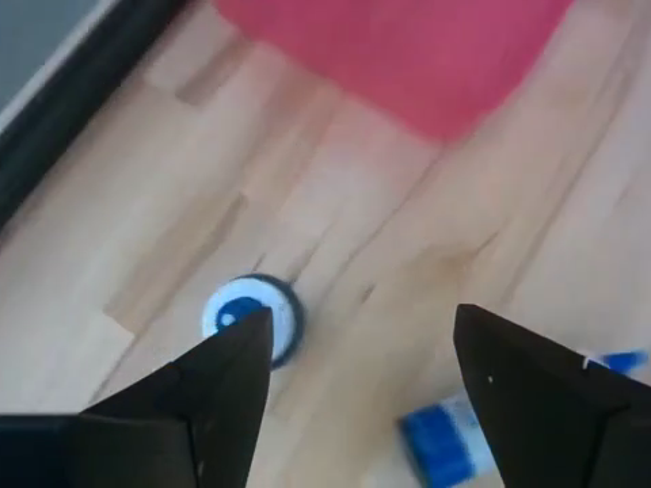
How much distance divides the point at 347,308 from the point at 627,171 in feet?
0.59

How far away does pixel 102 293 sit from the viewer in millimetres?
232

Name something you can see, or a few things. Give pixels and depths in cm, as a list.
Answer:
- small blue-capped bottle (242, 300): 22.6 cm

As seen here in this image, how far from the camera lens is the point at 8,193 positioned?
0.23m

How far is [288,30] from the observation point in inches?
9.92

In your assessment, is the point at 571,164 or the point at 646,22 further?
the point at 646,22

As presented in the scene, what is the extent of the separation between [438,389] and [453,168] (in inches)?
4.78

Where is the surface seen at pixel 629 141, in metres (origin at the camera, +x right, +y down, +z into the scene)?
(0.179, -0.060, 0.254)

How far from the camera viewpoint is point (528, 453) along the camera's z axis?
0.246 feet

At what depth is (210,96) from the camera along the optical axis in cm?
25.7

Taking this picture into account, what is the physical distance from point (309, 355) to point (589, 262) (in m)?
0.16

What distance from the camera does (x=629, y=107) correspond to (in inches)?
10.21

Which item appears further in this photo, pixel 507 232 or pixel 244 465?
pixel 507 232

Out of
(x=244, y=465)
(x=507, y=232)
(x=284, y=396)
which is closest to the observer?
(x=244, y=465)

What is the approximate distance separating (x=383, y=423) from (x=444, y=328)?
0.06m

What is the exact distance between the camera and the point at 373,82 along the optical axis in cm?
25.5

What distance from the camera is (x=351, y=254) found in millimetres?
238

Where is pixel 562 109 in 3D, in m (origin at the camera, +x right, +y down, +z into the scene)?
(0.141, -0.080, 0.259)
